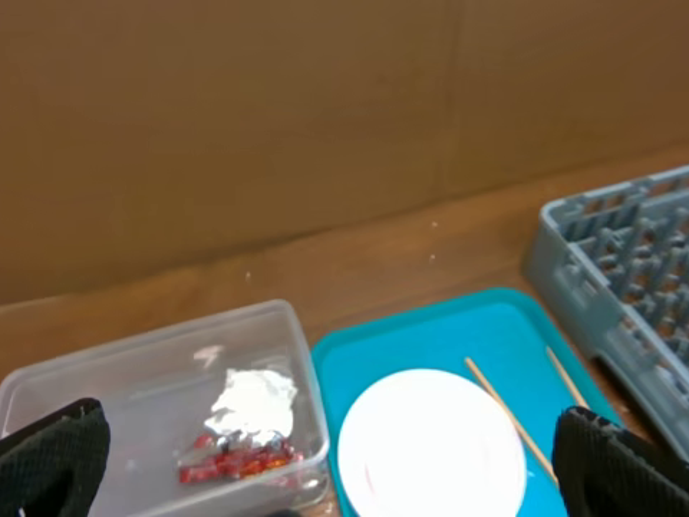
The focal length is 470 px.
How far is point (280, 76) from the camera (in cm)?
53.9
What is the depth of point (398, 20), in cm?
52.6
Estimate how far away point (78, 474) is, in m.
0.085
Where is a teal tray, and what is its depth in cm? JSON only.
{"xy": [490, 325], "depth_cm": 59.3}
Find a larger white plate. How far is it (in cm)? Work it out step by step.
Location: (432, 458)
Edges: (339, 443), (520, 443)
Size in the image = 520 - 339 = 181 px
Physical size ≈ 18.6 cm
Depth = focal length * physical size / size in the image = 470 * 18.6 / 181 = 48.3 cm
